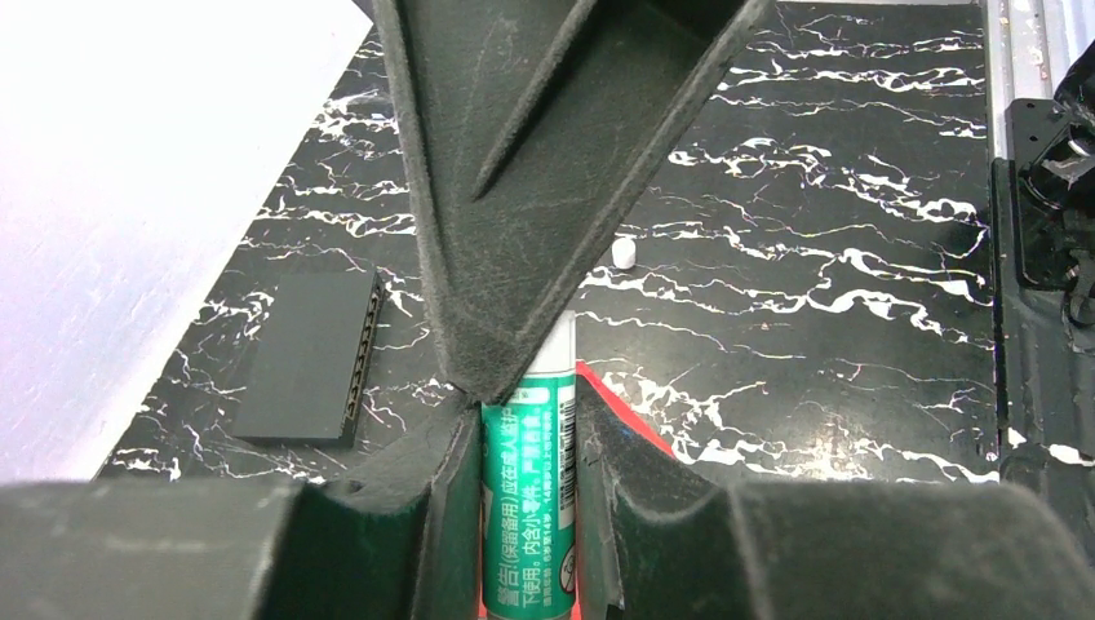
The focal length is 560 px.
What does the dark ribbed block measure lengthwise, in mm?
160mm
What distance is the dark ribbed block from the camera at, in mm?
492mm
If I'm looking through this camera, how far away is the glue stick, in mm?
109mm
